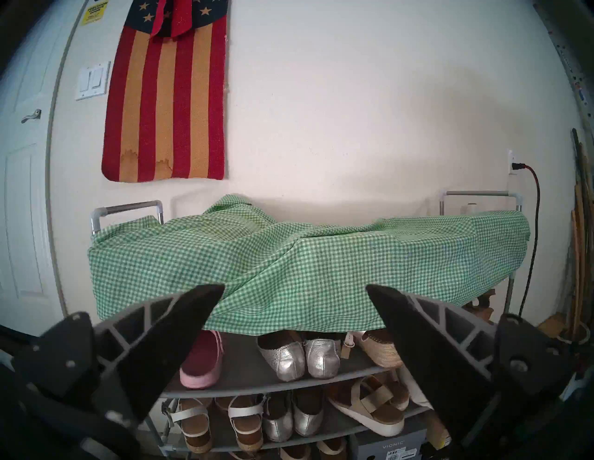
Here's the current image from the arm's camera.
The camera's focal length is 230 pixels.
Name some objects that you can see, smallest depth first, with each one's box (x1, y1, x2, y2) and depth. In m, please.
green checkered cloth: [88, 195, 530, 335], 0.318 m
beige wedge sandal: [167, 398, 212, 454], 0.380 m
silver flat shoe: [304, 333, 340, 379], 0.396 m
white strap sandal: [228, 395, 266, 452], 0.401 m
silver flat shoe: [256, 330, 305, 382], 0.401 m
pink shoe: [180, 330, 224, 389], 0.404 m
silver flat shoe: [262, 392, 293, 442], 0.424 m
metal shoe rack: [145, 333, 427, 459], 0.432 m
beige wedge sandal: [326, 376, 404, 437], 0.443 m
silver flat shoe: [292, 387, 323, 436], 0.490 m
striped flag wall hanging: [102, 0, 228, 182], 0.576 m

